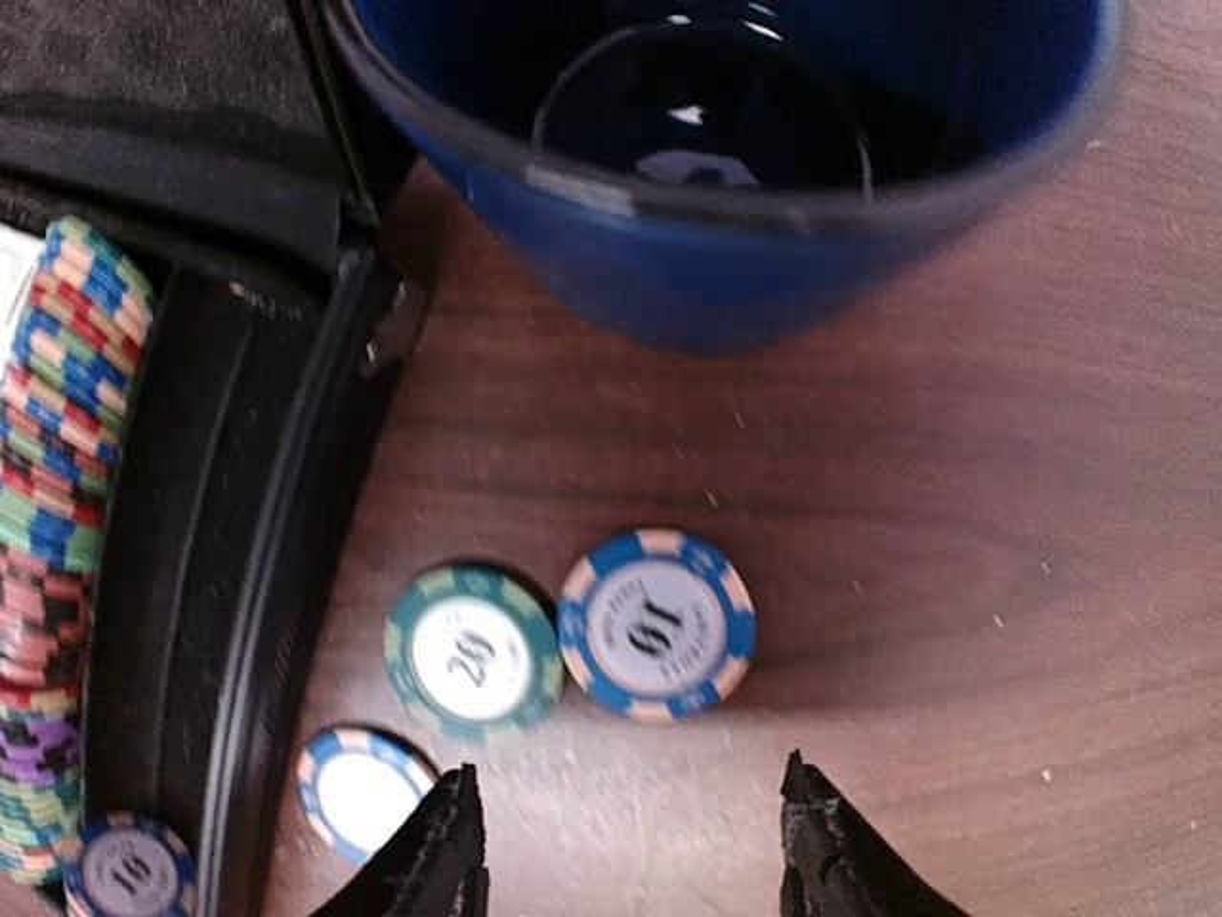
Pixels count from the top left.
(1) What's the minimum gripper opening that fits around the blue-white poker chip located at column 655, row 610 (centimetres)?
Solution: Approximately 4 cm.
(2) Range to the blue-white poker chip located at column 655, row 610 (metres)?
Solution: The depth is 0.13 m.
